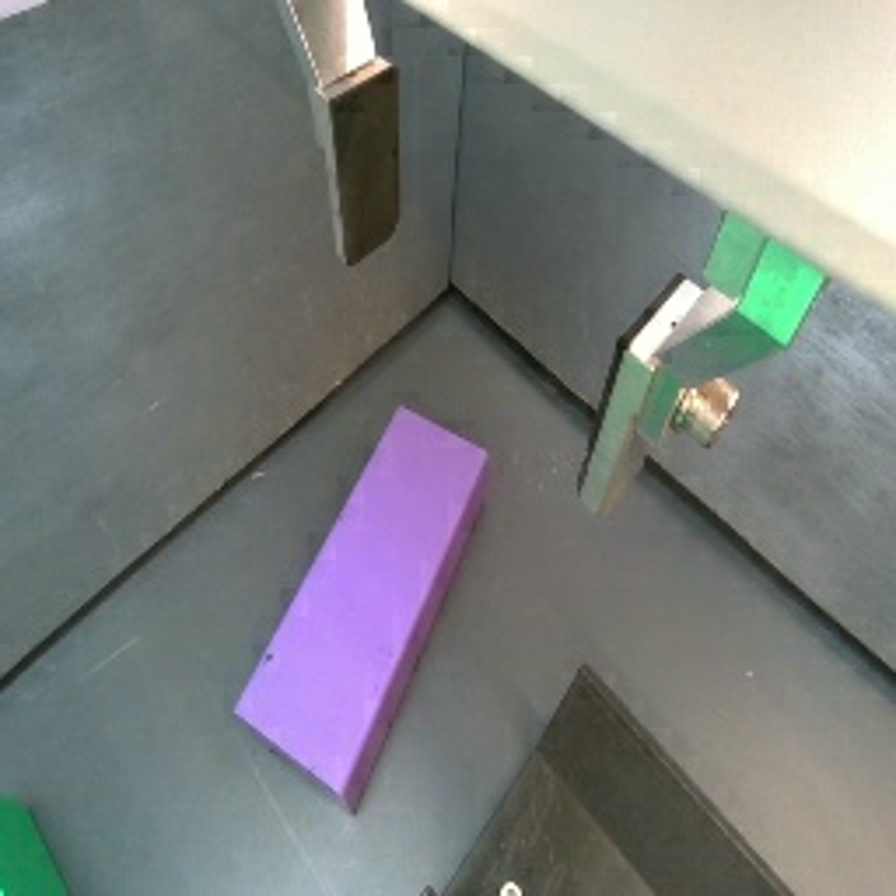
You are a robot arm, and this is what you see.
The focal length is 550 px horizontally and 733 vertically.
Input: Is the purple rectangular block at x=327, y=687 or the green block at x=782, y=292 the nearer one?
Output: green block
